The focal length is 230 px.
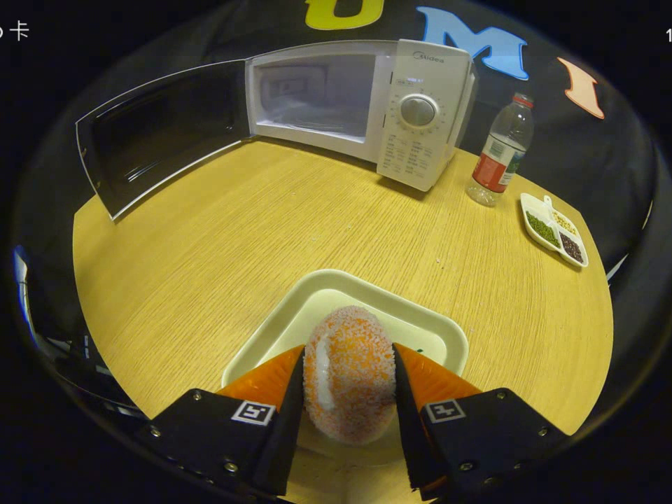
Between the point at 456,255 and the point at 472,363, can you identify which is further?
the point at 456,255

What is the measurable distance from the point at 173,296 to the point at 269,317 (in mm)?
116

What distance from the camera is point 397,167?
264mm

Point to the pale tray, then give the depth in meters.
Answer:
(438, 330), 0.160 meters

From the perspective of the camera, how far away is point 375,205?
0.891ft

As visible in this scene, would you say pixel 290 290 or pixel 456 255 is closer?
pixel 290 290

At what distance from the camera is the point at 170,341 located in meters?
0.149

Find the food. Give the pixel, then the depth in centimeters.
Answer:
[351, 381], 9.3 centimeters

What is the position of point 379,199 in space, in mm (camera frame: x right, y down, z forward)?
(55, -78, 281)

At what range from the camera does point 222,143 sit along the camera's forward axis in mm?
346

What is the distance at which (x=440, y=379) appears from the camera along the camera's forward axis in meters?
0.086

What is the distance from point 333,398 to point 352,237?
177mm

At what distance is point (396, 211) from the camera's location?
0.266 metres

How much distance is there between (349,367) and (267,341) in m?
0.086

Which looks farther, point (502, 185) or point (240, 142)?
point (240, 142)

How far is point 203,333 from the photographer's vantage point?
0.159m

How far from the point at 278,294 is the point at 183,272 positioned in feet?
0.374

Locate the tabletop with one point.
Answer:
(248, 231)

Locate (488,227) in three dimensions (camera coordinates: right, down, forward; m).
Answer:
(0.211, -0.041, 0.257)

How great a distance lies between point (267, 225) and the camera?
0.243 meters
